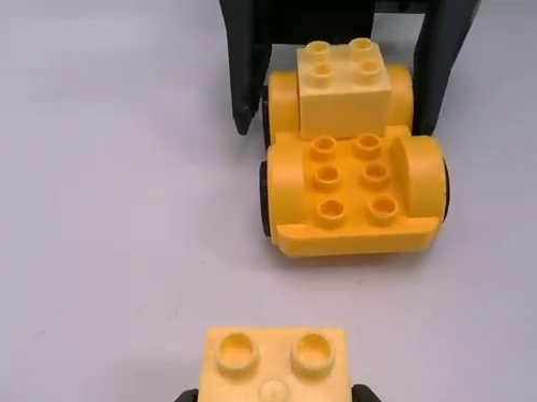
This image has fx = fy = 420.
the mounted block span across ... 31 mm.
